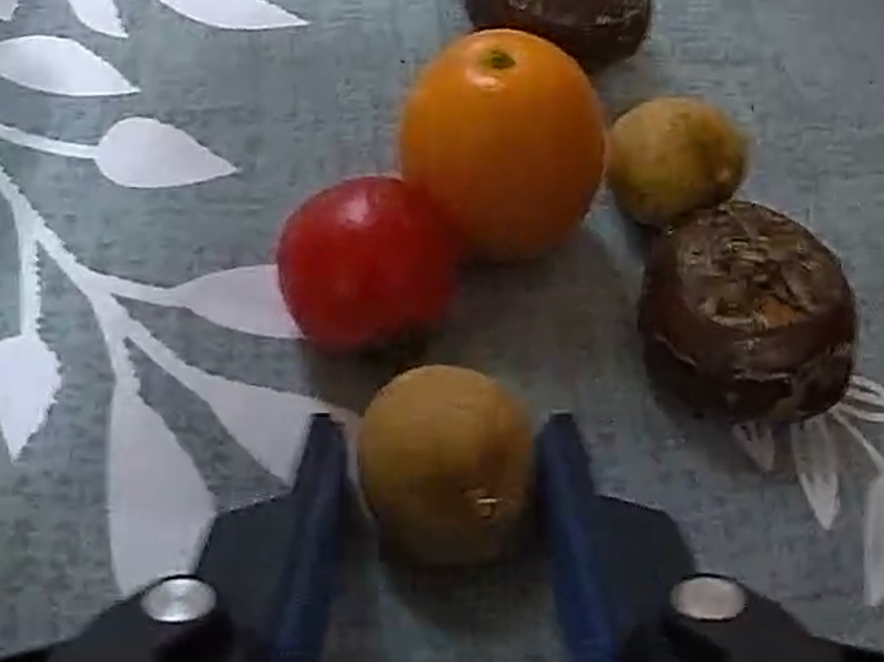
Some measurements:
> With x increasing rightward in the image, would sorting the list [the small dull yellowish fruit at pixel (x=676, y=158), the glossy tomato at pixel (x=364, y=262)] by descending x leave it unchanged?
yes
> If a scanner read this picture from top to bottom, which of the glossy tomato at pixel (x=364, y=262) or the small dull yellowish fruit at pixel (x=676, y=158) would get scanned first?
the small dull yellowish fruit
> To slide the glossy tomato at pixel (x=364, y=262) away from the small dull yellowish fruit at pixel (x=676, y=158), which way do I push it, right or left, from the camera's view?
left
